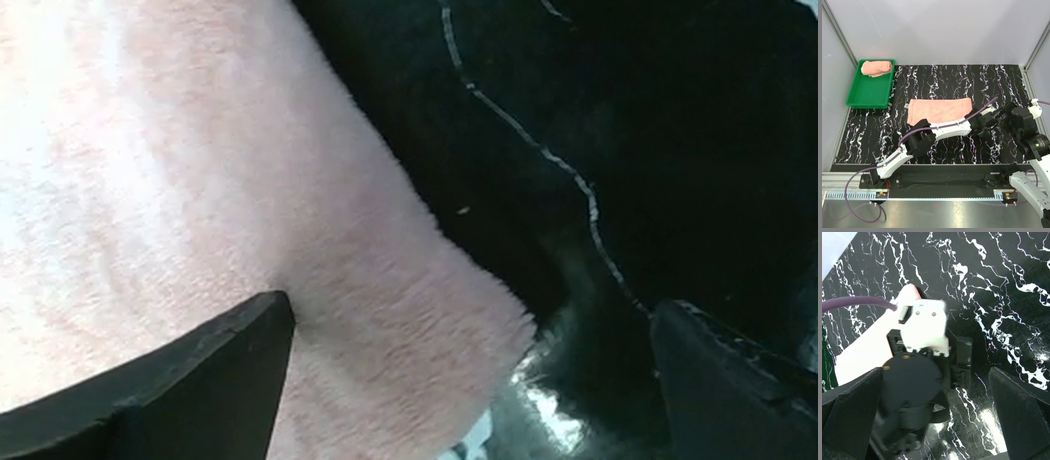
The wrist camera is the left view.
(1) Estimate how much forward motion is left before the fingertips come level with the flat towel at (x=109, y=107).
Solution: I'd say 3.9 cm.
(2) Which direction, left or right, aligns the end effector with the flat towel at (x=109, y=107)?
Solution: Left for the flat towel at (x=109, y=107).
